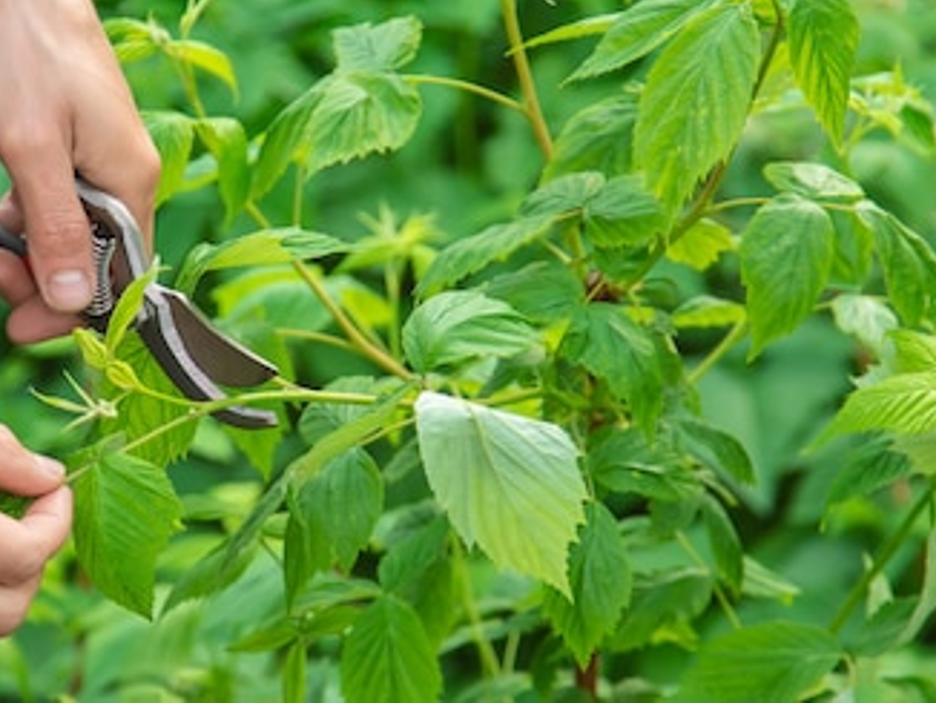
[request] What depth does the camera see the point at [610, 472] at?
[reply] 1.6 m
[request] I'm wondering how far the serrated leaf at [696, 101] is from the pruning shears at [113, 279].
[reply] 0.3 m
[request] Find the distance between the serrated leaf at [696, 101] and the camera.
[reply] 1.5 m
[request] Depth reading at the point at [84, 489]?
[reply] 1.5 m
[request] I'd like the distance from the camera to the pruning shears.
[reply] 1.6 m
[request] What's the distance from my viewpoint to the point at [282, 167]?
[reply] 1.6 m
[request] Is the point at [661, 124] less than 0.7 m away from where the picture was taken? Return a boolean.
[reply] False
